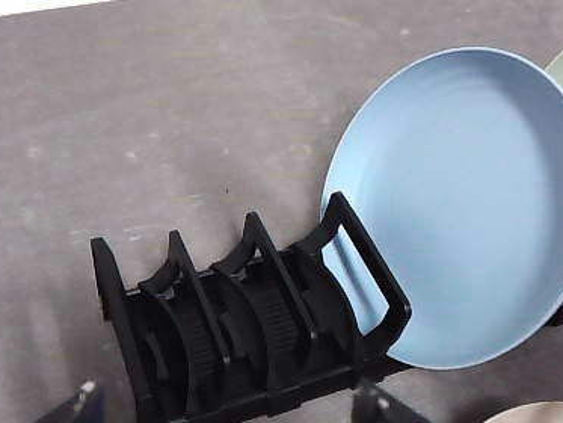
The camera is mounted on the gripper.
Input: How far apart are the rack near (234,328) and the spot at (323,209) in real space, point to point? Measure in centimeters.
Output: roughly 11.4 centimeters
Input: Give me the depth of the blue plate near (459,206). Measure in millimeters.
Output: roughly 465 millimeters
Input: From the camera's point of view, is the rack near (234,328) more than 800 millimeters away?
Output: no
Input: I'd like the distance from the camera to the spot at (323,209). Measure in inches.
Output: roughly 20.3 inches
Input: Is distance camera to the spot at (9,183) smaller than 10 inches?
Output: no
